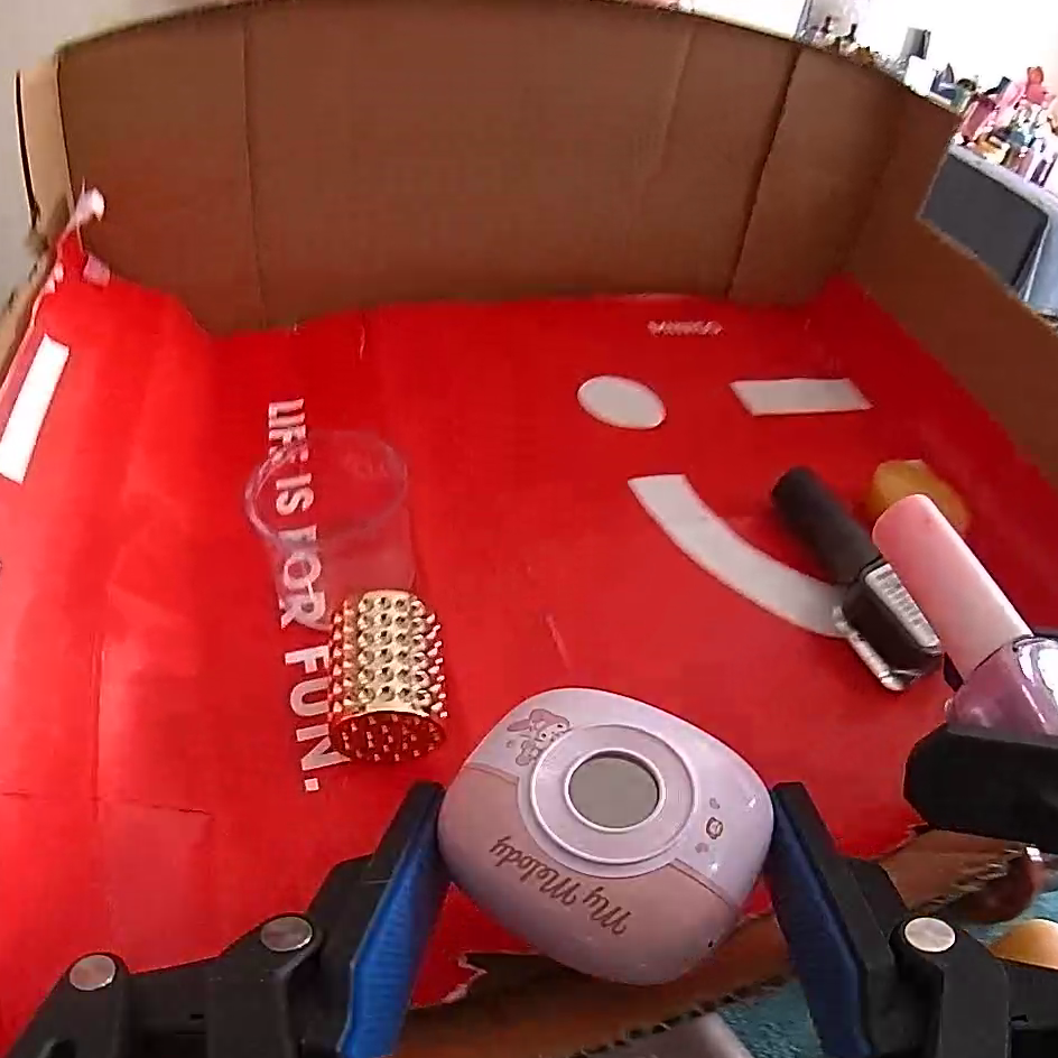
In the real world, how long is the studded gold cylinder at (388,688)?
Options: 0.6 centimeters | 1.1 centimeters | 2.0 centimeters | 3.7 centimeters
3.7 centimeters

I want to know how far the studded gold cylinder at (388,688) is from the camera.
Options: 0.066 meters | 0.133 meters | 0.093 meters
0.133 meters

